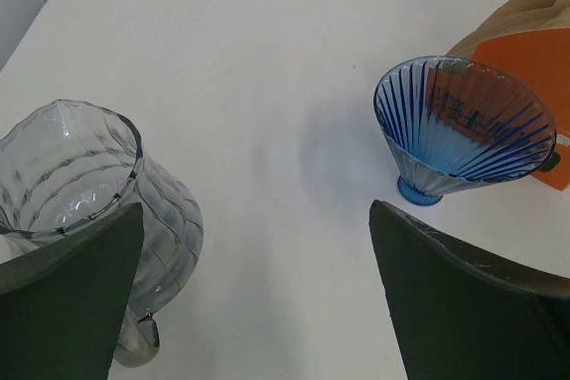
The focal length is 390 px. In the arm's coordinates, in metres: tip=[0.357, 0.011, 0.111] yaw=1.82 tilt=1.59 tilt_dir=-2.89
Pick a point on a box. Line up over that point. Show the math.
Box: pixel (536, 73)
Spot straight below the gripper: (266, 308)
Error right in the picture: about 0.163 m
Error up in the picture: about 0.105 m
Picture right, in the arm's axes = (cos(yaw), sin(yaw)) = (cos(1.82), sin(1.82)) = (-0.247, 0.969)
Picture up, in the arm's axes = (-sin(yaw), cos(yaw)) = (-0.969, -0.247)
Move = error right * picture right + error up * picture up = 0.163 * (-0.247, 0.969) + 0.105 * (-0.969, -0.247) = (-0.142, 0.132) m
New position = tip + move = (0.357, 0.011) + (-0.142, 0.132) = (0.215, 0.143) m
Length of the move = sqrt((-0.142)^2 + 0.132^2) = 0.194 m
Already lined up (within 0.02 m)? 0.194 >= 0.02, so no
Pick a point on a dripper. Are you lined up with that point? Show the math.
Dripper: pixel (462, 123)
Spot straight below the gripper: (266, 308)
Error right in the picture: about 0.131 m
Error up in the picture: about 0.103 m
Picture right, in the arm's axes = (cos(yaw), sin(yaw)) = (cos(1.82), sin(1.82)) = (-0.247, 0.969)
Picture up, in the arm's axes = (-sin(yaw), cos(yaw)) = (-0.969, -0.247)
Move = error right * picture right + error up * picture up = 0.131 * (-0.247, 0.969) + 0.103 * (-0.969, -0.247) = (-0.132, 0.101) m
New position = tip + move = (0.357, 0.011) + (-0.132, 0.101) = (0.225, 0.112) m
Length of the move = sqrt((-0.132)^2 + 0.101^2) = 0.166 m
Lined up (within 0.02 m)? 0.166 >= 0.02, so no
